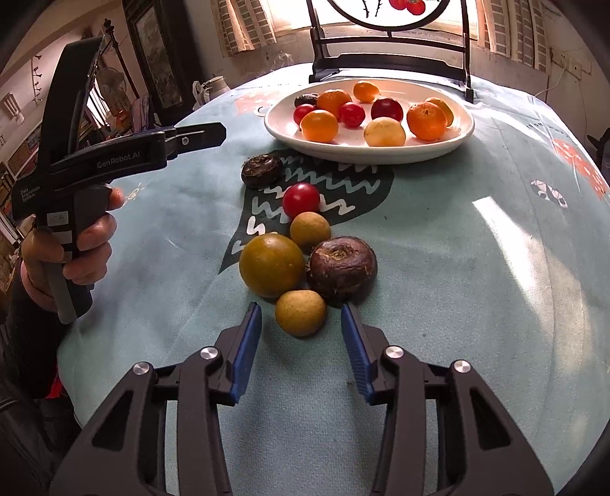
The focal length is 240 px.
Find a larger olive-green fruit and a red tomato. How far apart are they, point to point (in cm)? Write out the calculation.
Larger olive-green fruit: at (272, 264), depth ≈ 12.5 cm
Red tomato: at (301, 198), depth ≈ 16.8 cm
Difference in the image plane ≈ 4.7 cm
Depth difference = 16.8 − 12.5 = 4.3 cm
Straight-line distance = √(difference in the image plane² + depth difference²) = √(4.7² + 4.3²) = 6.4 cm
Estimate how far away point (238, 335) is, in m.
0.090
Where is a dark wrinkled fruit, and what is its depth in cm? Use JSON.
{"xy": [262, 171], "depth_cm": 21.0}
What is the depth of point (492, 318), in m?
0.098
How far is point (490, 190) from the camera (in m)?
0.153
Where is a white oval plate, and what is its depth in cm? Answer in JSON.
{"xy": [461, 137], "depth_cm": 15.7}
